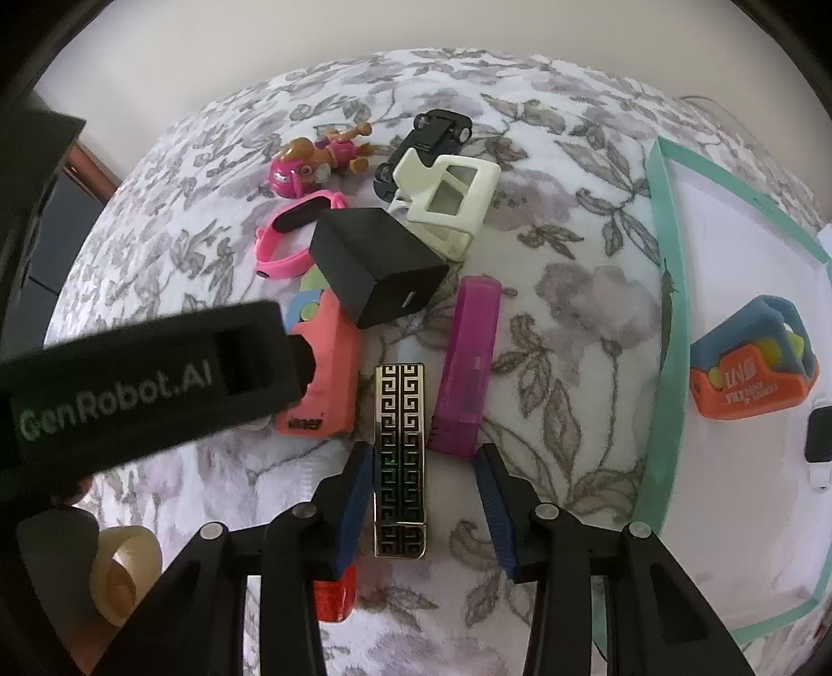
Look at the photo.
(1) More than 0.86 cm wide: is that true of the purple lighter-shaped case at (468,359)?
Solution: Yes
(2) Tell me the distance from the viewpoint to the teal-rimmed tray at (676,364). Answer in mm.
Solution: 105 mm
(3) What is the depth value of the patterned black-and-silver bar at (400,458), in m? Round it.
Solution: 0.12 m
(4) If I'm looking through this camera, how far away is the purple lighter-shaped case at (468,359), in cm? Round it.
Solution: 13 cm
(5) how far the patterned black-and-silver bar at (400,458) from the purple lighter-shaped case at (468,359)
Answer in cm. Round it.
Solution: 5 cm
